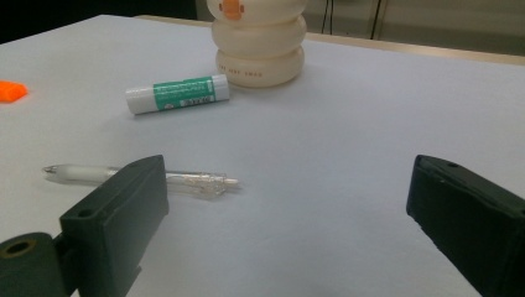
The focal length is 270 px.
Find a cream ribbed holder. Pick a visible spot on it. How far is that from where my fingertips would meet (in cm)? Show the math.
Where the fingertips would meet: pixel (283, 163), depth ≈ 11.2 cm
Cream ribbed holder: pixel (259, 26), depth ≈ 24.9 cm
Ahead = object depth - fingertip depth = 24.9 - 11.2 = 13.7 cm
Right of the fingertips ≈ -1.1 cm
Down from the fingertips ≈ -11.9 cm
Distance = sqrt(ahead^2 + right^2 + down^2) = sqrt(13.7^2 + (-1.1)^2 + (-11.9)^2) = 18.2 cm
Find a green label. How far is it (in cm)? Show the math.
Pixel: (190, 92)
Edge pixels: (154, 97), (213, 89)
Apparent size = sqrt((213 - 154)^2 + (97 - 89)^2) = 60 px
Real size ≈ 5.5 cm
Distance = focal length * real size / apparent size = 270 * 5.5 / 60 = 24.8 cm
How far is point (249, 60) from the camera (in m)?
0.27
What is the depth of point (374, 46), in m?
0.44
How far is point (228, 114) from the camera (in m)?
0.26
